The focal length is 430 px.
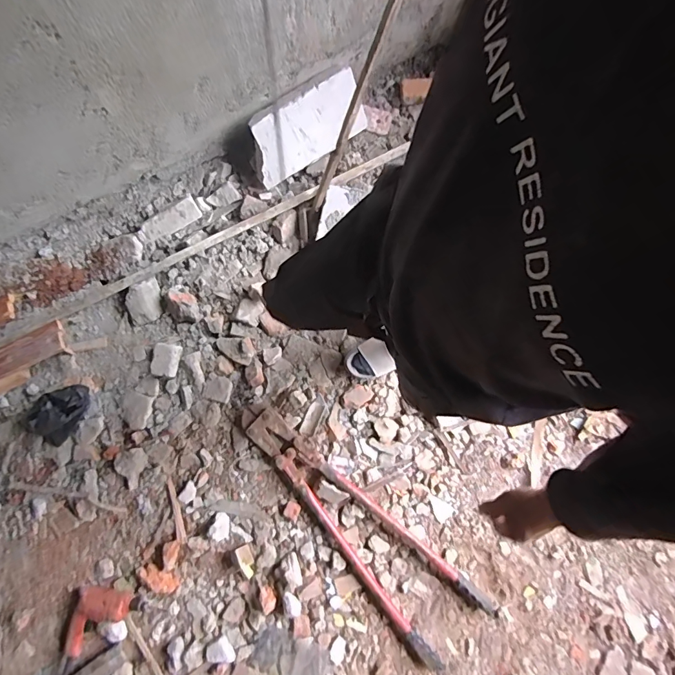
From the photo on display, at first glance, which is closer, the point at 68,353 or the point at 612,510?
the point at 612,510

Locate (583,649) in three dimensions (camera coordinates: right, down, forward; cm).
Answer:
(68.7, 87.0, 126.9)

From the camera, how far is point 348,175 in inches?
52.99

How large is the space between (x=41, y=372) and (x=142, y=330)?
312 millimetres

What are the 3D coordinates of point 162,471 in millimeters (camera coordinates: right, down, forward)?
(-517, 390, 1265)

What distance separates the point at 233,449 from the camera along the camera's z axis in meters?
1.273

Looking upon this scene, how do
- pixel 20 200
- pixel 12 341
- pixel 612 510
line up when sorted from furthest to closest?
pixel 12 341, pixel 20 200, pixel 612 510

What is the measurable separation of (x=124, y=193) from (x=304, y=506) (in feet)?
3.621

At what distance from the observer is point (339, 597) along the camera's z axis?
1.252 meters

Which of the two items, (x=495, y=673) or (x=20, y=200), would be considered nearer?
(x=20, y=200)

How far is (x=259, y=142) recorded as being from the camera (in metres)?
1.241

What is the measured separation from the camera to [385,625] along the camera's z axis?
49.42 inches

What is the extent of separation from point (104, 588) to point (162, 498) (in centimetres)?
28.7

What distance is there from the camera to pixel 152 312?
1.343 metres

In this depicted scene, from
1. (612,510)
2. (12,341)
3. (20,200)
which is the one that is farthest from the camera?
(12,341)

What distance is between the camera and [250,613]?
1.247 metres

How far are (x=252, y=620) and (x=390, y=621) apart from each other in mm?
389

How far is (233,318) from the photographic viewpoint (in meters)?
1.327

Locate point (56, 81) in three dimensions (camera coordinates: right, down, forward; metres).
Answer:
(-0.604, -0.550, 0.870)

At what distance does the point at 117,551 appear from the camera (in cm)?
125.7

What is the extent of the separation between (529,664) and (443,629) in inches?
10.08

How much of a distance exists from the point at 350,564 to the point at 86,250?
125.6 centimetres
